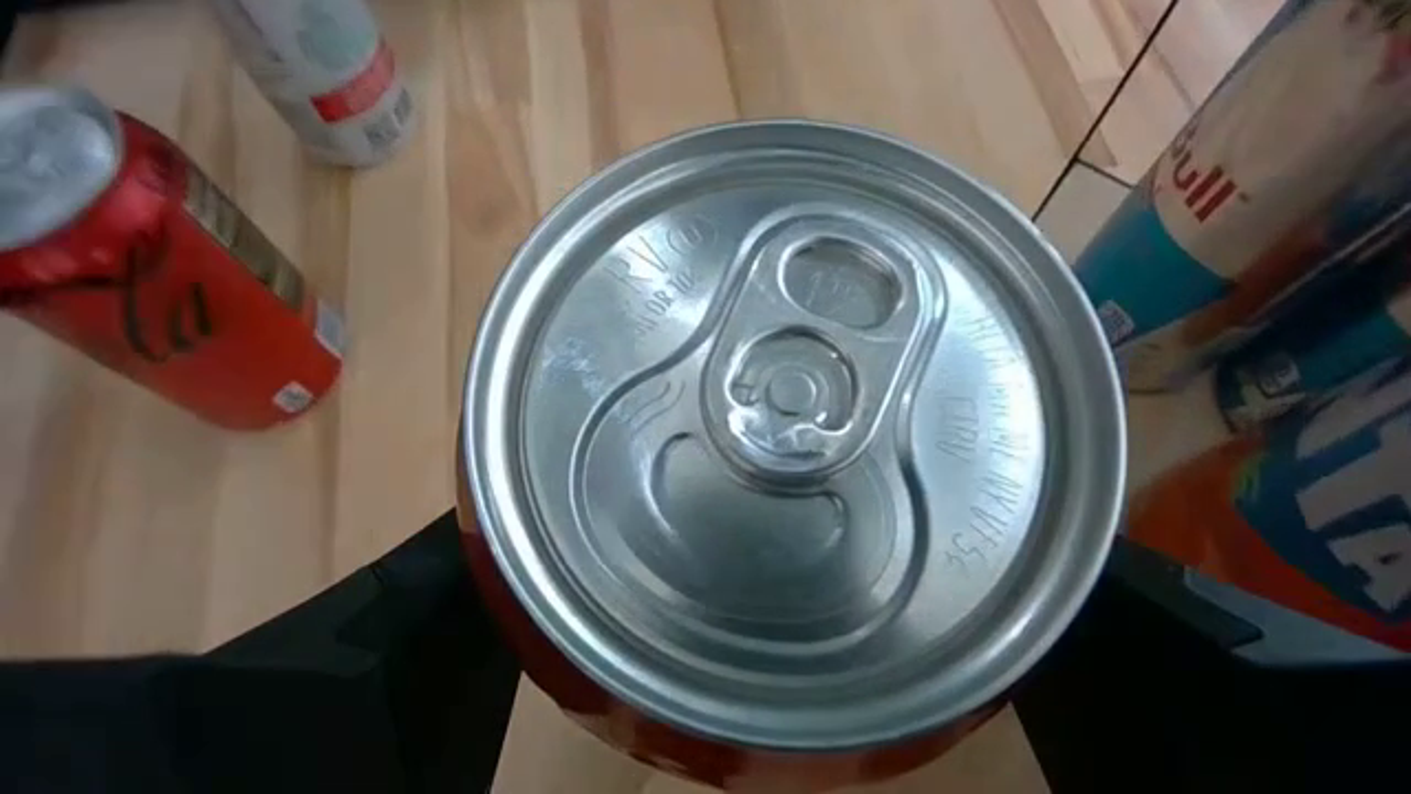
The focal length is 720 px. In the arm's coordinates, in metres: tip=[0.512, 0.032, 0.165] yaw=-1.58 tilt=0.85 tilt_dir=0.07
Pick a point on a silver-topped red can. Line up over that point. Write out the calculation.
Silver-topped red can: pixel (790, 462)
Going straight down, the gripper lands at: (768, 512)
Gap right in the image ≈ 0.002 m
Gap up in the image ≈ -0.010 m, ignoring height (the point only appears above the landing spot because of the viewpoint)
Image right, in the arm's axes = (cos(yaw), sin(yaw)) = (cos(-1.58), sin(-1.58)) = (-0.009, -1.000)
Image up, in the arm's axes = (-sin(yaw), cos(yaw)) = (1.000, -0.009)
Move = gap right × image right + gap up × image up = 0.002 × (-0.009, -1.000) + (-0.010) × (1.000, -0.009) = (-0.010, -0.002) m
New position = tip + move = (0.512, 0.032) + (-0.010, -0.002) = (0.502, 0.030) m
Length of the move = √((-0.010)² + (-0.002)²) = 0.010 m
Lined up before moving (within 0.02 m)? 0.010 < 0.02, so yes
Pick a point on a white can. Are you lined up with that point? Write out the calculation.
White can: pixel (311, 47)
Going straight down, the gripper lands at: (768, 512)
Gap right in the image ≈ -0.169 m
Gap up in the image ≈ 0.212 m
Image right, in the arm's axes = (cos(yaw), sin(yaw)) = (cos(-1.58), sin(-1.58)) = (-0.009, -1.000)
Image up, in the arm's axes = (-sin(yaw), cos(yaw)) = (1.000, -0.009)
Move = gap right × image right + gap up × image up = -0.169 × (-0.009, -1.000) + 0.212 × (1.000, -0.009) = (0.214, 0.167) m
New position = tip + move = (0.512, 0.032) + (0.214, 0.167) = (0.726, 0.199) m
Length of the move = √(0.214² + 0.167²) = 0.271 m
Lined up (within 0.02 m)? 0.271 ≥ 0.02, so no
